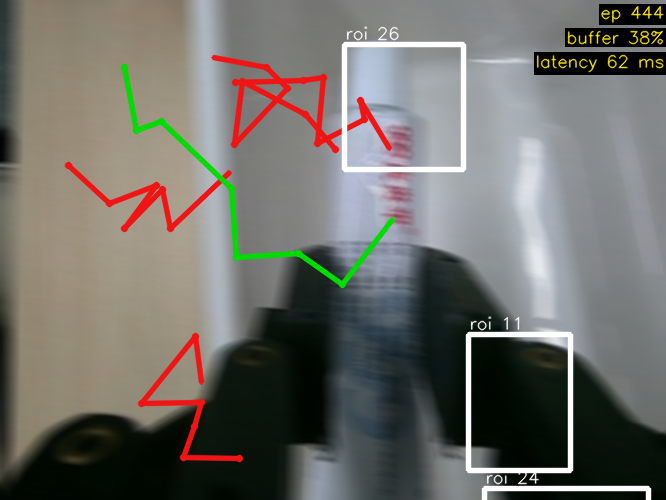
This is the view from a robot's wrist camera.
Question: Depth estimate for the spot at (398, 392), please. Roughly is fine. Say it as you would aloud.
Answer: Nine centimetres

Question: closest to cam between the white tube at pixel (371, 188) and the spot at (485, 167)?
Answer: The white tube at pixel (371, 188)

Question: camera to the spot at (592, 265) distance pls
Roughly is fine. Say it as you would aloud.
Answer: Twenty-one centimetres

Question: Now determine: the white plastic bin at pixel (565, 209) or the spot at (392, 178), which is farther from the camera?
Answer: The white plastic bin at pixel (565, 209)

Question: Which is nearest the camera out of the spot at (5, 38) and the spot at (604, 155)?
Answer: The spot at (604, 155)

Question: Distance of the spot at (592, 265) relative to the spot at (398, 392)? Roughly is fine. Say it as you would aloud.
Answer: Seventeen centimetres

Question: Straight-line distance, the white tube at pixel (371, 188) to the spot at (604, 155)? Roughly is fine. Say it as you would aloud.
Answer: Eighteen centimetres

